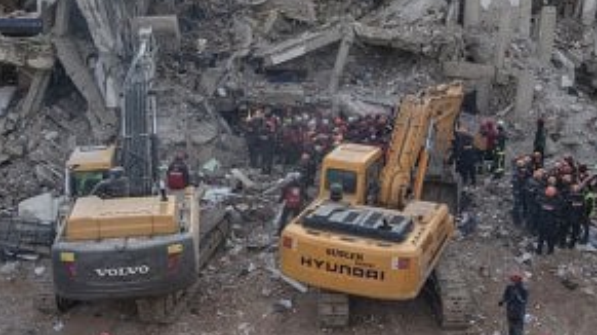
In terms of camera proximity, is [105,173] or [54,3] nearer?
[105,173]

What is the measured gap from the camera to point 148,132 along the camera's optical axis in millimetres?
16017

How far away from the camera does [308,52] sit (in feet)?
85.1

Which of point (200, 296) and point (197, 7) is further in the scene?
point (197, 7)

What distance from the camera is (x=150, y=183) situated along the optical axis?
1594cm

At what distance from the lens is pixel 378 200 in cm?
1496

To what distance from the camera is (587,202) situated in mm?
16558

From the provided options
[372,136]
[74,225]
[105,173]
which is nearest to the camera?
[74,225]

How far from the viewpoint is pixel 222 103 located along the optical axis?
23.4 m

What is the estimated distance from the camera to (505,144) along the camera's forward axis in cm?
2184

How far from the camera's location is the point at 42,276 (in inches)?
618

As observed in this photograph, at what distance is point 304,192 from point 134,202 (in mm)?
5909

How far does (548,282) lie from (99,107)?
11.5 meters

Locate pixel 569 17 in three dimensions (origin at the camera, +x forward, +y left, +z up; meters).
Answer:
(34.10, -10.92, 6.05)

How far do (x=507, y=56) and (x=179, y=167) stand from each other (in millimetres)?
12652

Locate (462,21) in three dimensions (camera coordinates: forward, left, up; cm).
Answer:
(2810, -544, 484)

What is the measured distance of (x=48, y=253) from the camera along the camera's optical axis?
1634 cm

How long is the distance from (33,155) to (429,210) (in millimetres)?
10147

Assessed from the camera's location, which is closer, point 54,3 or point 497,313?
point 497,313

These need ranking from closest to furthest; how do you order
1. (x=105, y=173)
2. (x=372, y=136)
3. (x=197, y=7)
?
(x=105, y=173), (x=372, y=136), (x=197, y=7)

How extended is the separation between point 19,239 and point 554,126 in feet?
48.2

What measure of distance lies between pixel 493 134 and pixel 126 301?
32.9ft

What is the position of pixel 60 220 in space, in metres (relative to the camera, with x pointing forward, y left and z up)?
(14.92, 4.10, -0.91)
